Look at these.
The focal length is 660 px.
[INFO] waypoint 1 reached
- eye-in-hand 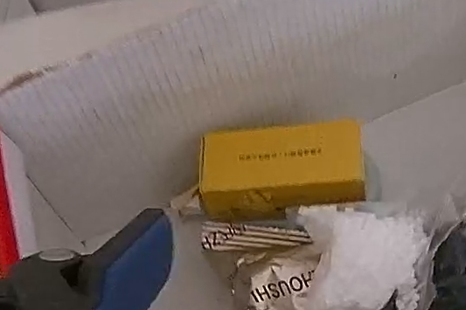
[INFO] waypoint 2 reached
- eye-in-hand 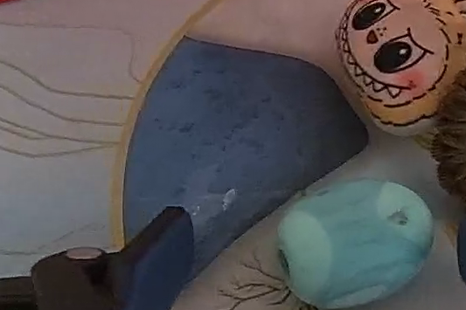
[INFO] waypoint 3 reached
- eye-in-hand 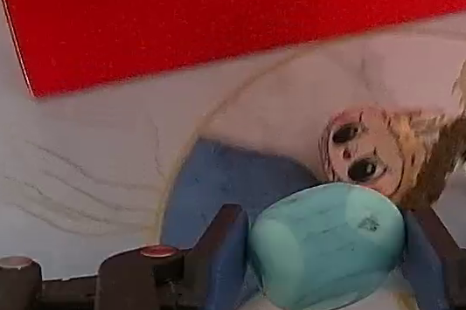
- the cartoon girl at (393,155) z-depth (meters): 0.25
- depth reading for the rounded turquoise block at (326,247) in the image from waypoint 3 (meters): 0.13
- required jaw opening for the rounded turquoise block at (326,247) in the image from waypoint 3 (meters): 0.03
